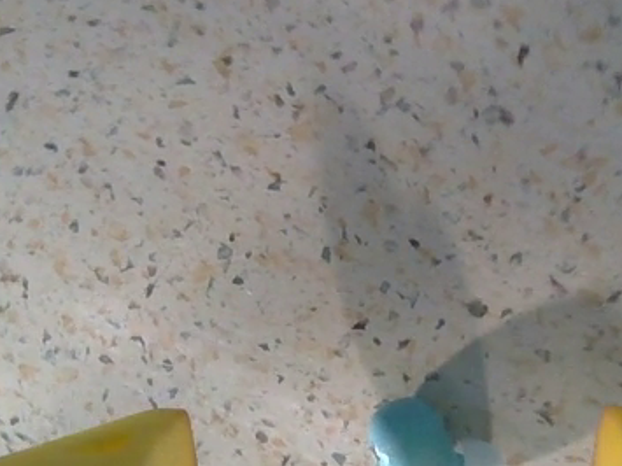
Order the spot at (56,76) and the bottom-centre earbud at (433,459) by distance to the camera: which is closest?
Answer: The nearer one is the bottom-centre earbud at (433,459).
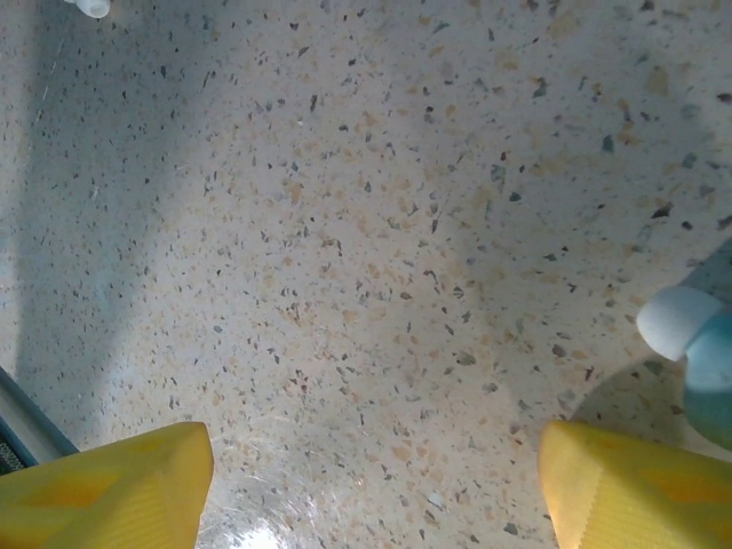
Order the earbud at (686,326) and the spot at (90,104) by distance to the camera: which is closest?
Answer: The nearer one is the earbud at (686,326).
